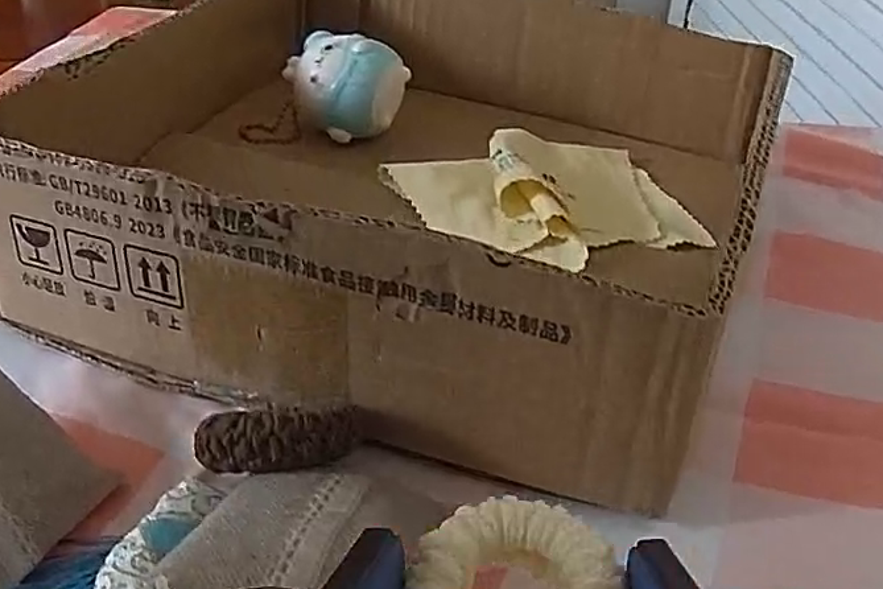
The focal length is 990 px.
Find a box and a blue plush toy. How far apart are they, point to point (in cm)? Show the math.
Box: at (157, 226), depth ≈ 27.2 cm
Blue plush toy: at (349, 77), depth ≈ 40.6 cm
Gap in the image plane ≈ 8.4 cm
Depth gap = 40.6 − 27.2 = 13.4 cm
Distance = √(gap in the image plane² + depth gap²) = √(8.4² + 13.4²) = 15.8 cm
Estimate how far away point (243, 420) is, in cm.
26.0
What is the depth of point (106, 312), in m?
0.299
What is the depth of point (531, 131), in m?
0.470
